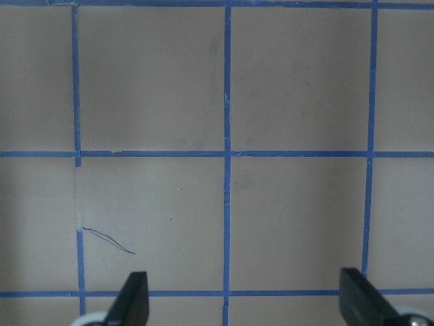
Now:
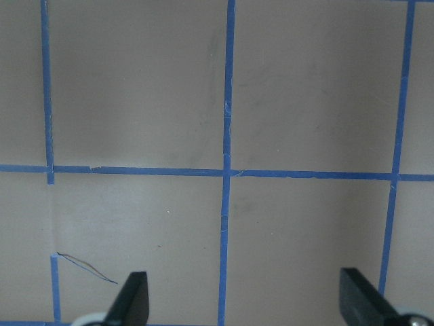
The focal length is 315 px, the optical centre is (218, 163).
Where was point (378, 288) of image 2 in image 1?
[362, 252]
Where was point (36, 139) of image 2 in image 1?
[66, 129]
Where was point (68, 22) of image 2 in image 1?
[94, 31]
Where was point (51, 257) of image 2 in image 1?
[77, 231]
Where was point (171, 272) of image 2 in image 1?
[181, 242]
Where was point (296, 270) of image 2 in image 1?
[290, 238]
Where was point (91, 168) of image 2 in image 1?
[112, 152]
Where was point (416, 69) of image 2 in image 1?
[382, 63]
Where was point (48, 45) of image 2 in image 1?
[77, 50]
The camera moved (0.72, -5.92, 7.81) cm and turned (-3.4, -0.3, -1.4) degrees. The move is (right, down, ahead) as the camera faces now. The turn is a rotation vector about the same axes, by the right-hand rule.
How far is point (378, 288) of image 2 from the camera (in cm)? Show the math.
Match in image 1: (362, 252)
Lens distortion: small
Without the rotation = (362, 252) rotated by (3.4, 0.3, 1.4) degrees = (360, 236)
Disparity in y = 236 - 288 = -52 px
Pixels from centre = 236 - 163 = 73 px
Depth = (focal length * move down - pixels from centre * move ahead) / disparity = (315 * (-5.92) - 73 * 7.81) / (-52) = (-1864.8 - 570.13) / (-52) = -2434.93 / (-52) = 46.8 cm
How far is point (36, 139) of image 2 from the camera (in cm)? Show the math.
Match in image 1: (66, 129)
Lens distortion: small
Without the rotation = (66, 129) rotated by (3.4, 0.3, 1.4) degrees = (68, 106)
Disparity in y = 106 - 139 = -33 px
Pixels from centre = 106 - 163 = -57 px
Depth = (focal length * move down - pixels from centre * move ahead) / disparity = (315 * (-5.92) - (-57) * 7.81) / (-33) = (-1864.8 - (-445.17)) / (-33) = -1419.63 / (-33) = 43.0 cm
